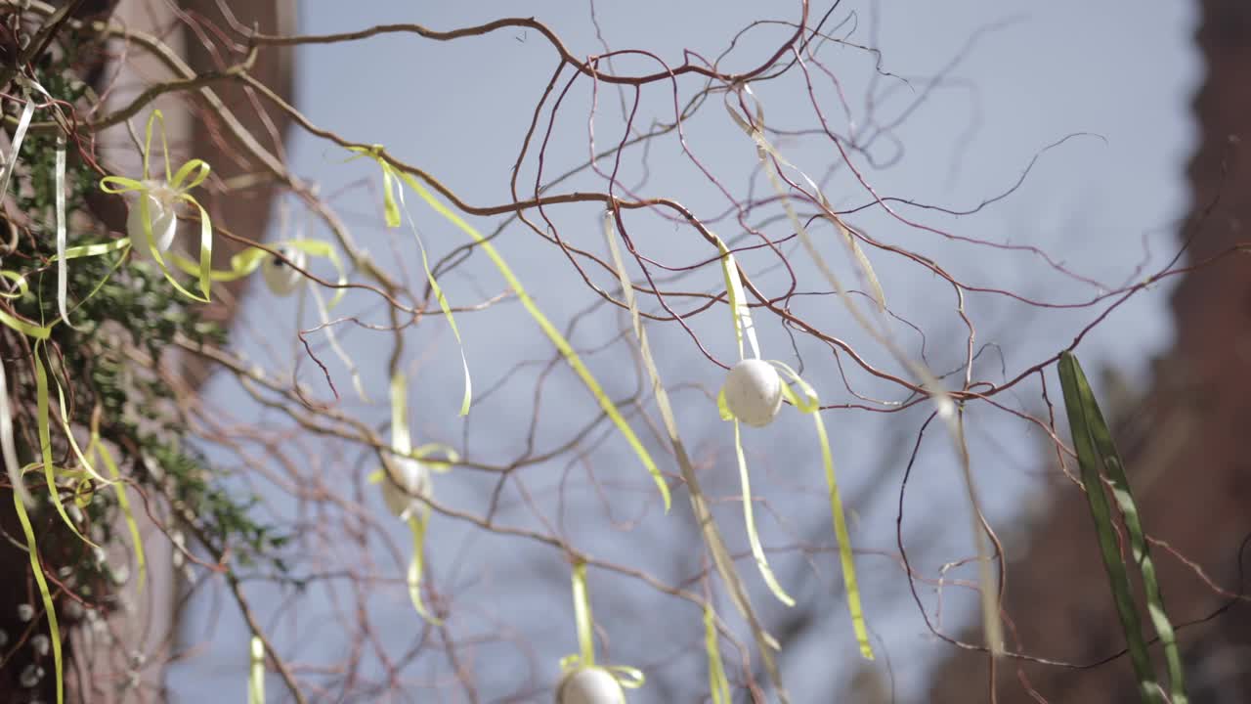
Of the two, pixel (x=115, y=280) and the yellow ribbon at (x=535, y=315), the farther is pixel (x=115, y=280).
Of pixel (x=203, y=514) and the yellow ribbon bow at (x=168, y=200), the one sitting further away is pixel (x=203, y=514).
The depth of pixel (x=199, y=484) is 4.6 ft.
